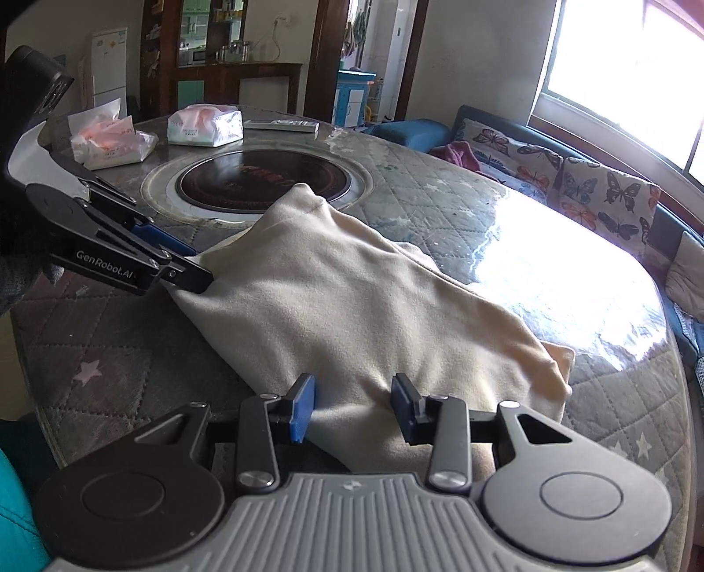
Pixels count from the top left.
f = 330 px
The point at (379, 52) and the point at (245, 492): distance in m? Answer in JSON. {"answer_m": 4.52}
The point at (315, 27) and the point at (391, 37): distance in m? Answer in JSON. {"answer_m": 1.96}
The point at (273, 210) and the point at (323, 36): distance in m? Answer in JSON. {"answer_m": 2.48}
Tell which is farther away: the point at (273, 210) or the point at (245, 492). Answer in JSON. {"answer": "point at (273, 210)"}
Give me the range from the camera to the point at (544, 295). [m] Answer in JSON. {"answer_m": 0.28}
